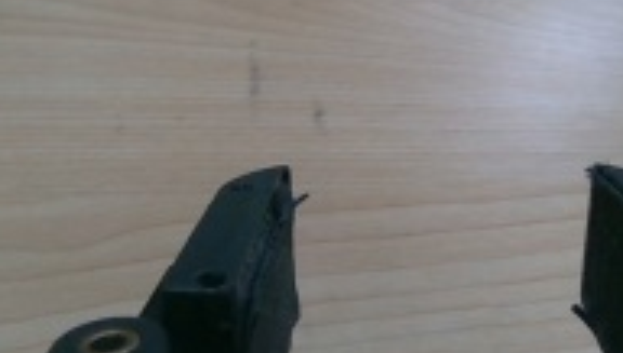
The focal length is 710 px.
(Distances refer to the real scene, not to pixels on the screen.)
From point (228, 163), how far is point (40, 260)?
6.1cm

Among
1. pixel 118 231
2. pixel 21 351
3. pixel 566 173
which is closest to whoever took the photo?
pixel 21 351

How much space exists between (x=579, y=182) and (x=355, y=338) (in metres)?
0.10

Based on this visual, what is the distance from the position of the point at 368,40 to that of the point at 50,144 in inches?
4.74

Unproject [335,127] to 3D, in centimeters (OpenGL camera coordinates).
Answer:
(0.9, 1.6, -23.6)

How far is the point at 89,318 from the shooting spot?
18.2 centimetres

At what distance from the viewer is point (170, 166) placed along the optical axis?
0.717 feet

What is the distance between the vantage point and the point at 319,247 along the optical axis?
0.665ft

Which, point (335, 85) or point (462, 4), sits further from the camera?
point (462, 4)

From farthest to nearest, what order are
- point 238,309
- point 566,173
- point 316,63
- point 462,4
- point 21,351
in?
point 462,4 > point 316,63 > point 566,173 > point 21,351 > point 238,309

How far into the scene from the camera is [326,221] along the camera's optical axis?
0.21 meters

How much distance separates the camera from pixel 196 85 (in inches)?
9.60

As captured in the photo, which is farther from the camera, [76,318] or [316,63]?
[316,63]

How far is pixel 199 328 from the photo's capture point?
0.239 ft

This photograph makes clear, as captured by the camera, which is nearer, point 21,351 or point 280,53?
point 21,351

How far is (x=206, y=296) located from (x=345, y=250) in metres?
0.13

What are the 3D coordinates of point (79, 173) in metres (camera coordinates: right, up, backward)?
(-0.068, 0.001, -0.213)

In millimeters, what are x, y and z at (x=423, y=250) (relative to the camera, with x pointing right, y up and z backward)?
(33, -22, -205)

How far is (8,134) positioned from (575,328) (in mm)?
177

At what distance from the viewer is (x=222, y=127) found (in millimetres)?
231

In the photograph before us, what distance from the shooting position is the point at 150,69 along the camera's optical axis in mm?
247

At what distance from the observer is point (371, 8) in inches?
11.20
